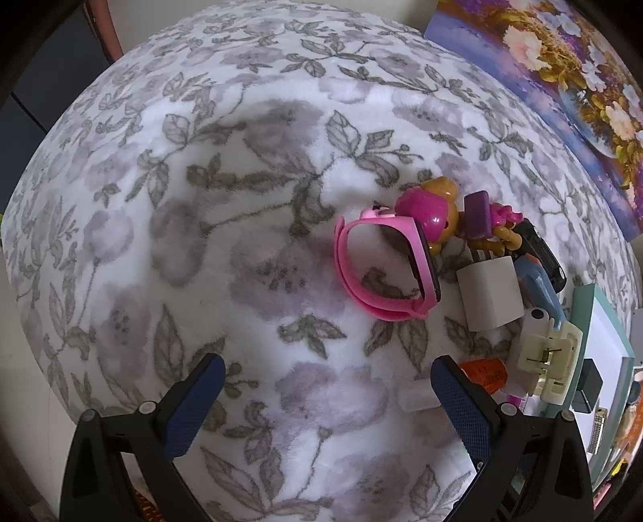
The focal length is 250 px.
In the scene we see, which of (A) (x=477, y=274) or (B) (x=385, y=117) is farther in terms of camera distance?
(B) (x=385, y=117)

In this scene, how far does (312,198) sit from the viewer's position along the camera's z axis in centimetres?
15.2

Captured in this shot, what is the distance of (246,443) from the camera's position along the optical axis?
12.3cm

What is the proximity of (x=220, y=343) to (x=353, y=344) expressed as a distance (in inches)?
3.06

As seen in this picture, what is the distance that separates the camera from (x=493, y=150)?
7.01 inches

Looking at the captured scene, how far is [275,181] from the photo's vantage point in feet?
0.499

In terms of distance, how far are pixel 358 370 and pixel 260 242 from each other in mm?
96

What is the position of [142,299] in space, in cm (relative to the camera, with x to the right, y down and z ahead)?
(-12.1, 1.1, 13.1)

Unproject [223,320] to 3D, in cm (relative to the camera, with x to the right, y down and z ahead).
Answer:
(-6.0, 2.2, 13.5)

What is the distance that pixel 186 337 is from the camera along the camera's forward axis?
0.430 feet

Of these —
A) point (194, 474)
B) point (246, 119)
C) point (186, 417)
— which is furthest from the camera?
point (246, 119)

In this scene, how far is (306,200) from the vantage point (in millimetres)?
152

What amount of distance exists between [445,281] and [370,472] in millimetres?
137

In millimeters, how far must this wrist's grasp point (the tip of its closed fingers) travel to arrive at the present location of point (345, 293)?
33

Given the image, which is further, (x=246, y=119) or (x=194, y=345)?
(x=246, y=119)

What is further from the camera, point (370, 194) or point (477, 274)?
point (370, 194)

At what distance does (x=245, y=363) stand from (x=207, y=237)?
0.267ft

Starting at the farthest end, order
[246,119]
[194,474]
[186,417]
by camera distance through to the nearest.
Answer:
[246,119], [194,474], [186,417]

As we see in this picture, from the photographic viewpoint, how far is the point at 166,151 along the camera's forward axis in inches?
5.92

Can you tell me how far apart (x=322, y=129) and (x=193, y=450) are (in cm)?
24.8

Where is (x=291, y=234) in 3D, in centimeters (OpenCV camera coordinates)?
(-2.1, -2.9, 14.7)

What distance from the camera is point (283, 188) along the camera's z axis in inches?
5.98

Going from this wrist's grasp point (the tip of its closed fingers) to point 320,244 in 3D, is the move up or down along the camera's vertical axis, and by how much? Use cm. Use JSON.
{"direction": "up", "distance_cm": 5.8}

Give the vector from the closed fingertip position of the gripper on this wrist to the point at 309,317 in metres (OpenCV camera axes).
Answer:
(-0.009, -0.015, 0.009)

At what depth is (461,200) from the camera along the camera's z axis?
0.537ft

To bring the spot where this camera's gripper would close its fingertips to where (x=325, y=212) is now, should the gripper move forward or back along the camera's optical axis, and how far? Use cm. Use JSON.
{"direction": "forward", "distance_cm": 2.1}
